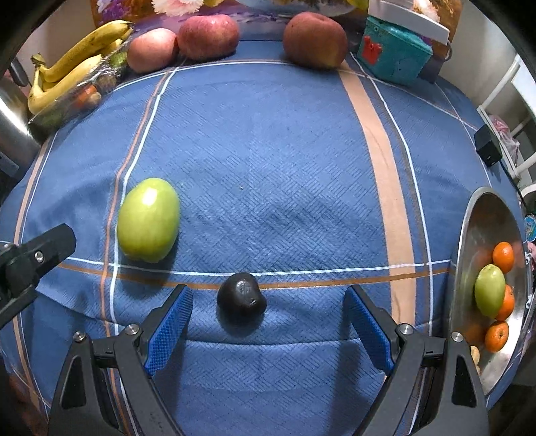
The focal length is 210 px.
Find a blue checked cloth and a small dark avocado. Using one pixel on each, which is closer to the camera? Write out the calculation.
Blue checked cloth: at (268, 168), depth: about 13.6 cm
Small dark avocado: at (241, 299), depth: about 9.9 cm
Depths: 9.9 < 13.6
Answer: small dark avocado
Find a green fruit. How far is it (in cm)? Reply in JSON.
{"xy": [148, 220], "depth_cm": 9.4}
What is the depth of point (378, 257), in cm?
12.2
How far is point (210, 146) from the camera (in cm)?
14.2
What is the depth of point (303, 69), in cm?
17.4
